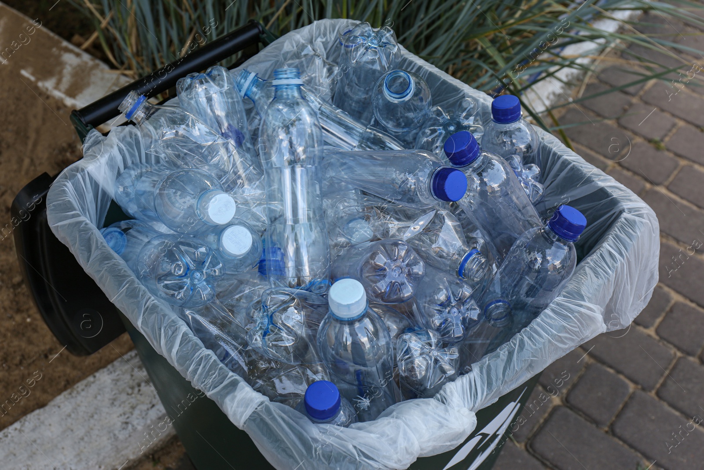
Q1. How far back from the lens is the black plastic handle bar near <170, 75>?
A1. 0.950 m

